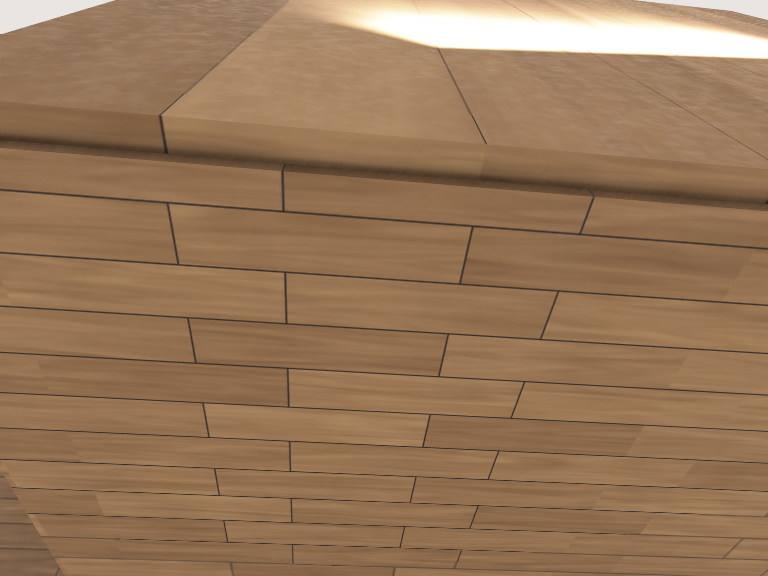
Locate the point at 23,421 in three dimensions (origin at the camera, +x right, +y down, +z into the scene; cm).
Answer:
(-80.3, 29.7, 111.1)

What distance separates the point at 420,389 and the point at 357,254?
0.36 metres

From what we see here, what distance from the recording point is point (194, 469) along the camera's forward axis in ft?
4.02

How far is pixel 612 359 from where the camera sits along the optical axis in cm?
102.5

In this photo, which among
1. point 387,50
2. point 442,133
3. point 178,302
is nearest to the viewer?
point 442,133

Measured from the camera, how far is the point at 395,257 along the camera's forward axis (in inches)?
34.24

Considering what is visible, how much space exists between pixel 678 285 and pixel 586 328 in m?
0.18

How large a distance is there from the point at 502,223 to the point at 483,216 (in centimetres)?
3.6

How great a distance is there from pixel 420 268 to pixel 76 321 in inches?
25.84

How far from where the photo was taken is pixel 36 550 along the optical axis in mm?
2485

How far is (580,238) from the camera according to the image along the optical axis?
2.797 feet

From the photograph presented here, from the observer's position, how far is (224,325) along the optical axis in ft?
3.13

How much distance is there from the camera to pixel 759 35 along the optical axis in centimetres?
240.6

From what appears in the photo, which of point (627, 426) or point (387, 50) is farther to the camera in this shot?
point (387, 50)

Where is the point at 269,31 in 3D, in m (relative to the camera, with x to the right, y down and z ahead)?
(-0.309, -0.692, 1.346)

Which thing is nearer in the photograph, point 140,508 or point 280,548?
point 140,508

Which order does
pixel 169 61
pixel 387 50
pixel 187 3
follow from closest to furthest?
pixel 169 61 < pixel 387 50 < pixel 187 3

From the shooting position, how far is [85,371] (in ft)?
3.35

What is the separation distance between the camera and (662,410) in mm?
1122

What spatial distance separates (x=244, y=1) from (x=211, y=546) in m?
1.77

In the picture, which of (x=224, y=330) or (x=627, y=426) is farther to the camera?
(x=627, y=426)

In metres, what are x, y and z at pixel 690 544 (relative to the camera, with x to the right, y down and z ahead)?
(0.911, 0.763, 1.484)

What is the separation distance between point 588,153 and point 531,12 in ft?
6.07
